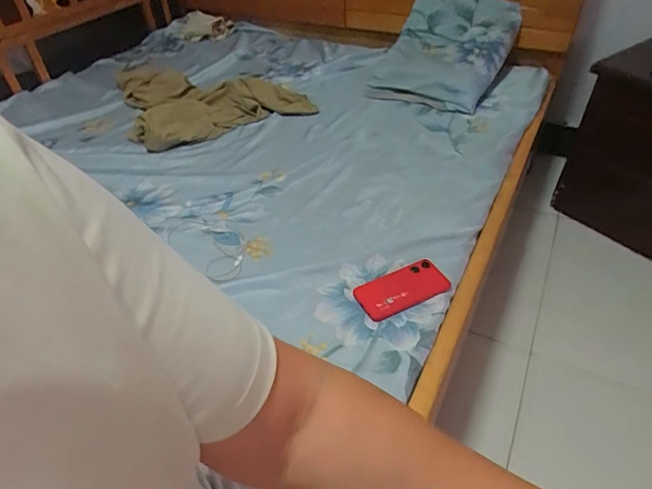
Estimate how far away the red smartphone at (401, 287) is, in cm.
75.8
